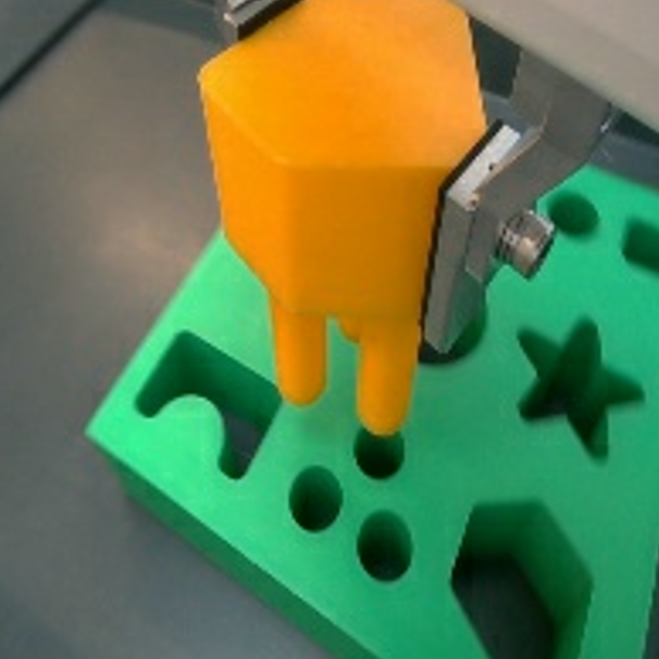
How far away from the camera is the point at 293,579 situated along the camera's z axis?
0.667ft

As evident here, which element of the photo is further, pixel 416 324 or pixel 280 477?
pixel 280 477

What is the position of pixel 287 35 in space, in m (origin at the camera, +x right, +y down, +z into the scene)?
(-0.011, -0.059, 0.143)

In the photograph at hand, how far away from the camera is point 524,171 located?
10.2 cm

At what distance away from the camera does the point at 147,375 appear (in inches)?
9.80

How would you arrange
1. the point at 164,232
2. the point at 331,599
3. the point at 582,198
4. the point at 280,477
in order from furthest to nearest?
the point at 164,232 > the point at 582,198 > the point at 280,477 > the point at 331,599

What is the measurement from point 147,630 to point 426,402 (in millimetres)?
151

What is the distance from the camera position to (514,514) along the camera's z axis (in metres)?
0.221

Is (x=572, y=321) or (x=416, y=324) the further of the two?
(x=572, y=321)

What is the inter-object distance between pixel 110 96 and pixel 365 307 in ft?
1.212

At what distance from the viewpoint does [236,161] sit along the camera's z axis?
0.135 meters

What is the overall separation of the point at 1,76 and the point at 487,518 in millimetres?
465

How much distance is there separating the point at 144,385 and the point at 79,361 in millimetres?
92

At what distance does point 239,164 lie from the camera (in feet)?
0.441

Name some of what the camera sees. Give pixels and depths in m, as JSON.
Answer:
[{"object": "green board", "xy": [242, 487], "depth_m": 0.221}]

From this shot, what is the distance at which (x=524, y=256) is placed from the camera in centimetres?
11.0

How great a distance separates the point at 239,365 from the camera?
251 millimetres

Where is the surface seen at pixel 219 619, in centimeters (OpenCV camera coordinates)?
(-5.1, 10.1, 24.4)
